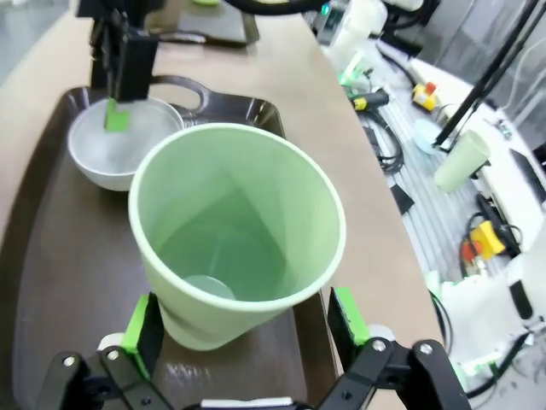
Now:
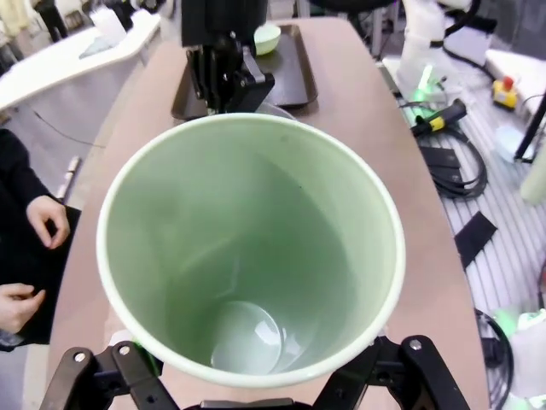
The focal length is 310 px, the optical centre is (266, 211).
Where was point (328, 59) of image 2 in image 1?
[268, 21]
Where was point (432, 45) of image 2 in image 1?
[369, 36]
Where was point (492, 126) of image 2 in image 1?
[409, 121]
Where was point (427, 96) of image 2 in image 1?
[351, 83]
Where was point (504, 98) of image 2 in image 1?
[424, 100]
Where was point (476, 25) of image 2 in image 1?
[401, 46]
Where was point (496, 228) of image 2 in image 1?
[413, 202]
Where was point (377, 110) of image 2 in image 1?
[313, 67]
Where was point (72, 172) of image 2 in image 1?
out of view
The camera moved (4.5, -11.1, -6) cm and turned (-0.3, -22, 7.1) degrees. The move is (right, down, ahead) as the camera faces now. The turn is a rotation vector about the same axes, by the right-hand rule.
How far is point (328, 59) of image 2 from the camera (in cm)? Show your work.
Match in image 1: (268, 21)
Lens distortion: too large to triangulate
Depth ~ 66.8 cm
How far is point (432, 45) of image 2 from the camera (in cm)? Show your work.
Match in image 1: (369, 36)
Lens distortion: too large to triangulate
Depth ~ 66.7 cm
